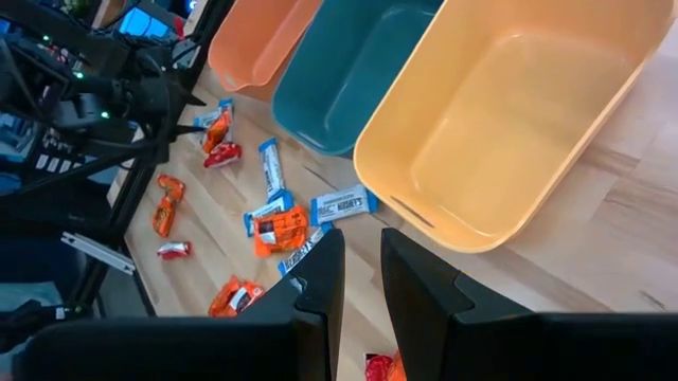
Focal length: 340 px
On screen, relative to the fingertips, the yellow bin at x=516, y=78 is higher.
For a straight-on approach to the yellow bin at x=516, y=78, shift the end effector 14.4 centimetres right and 4.2 centimetres up.
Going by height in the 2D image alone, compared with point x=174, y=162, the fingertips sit lower.
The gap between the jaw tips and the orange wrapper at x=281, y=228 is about 32.1 centimetres.
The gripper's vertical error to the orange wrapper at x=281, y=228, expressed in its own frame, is 13.5 centimetres down.
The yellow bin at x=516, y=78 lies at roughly 29.6 centimetres from the camera.
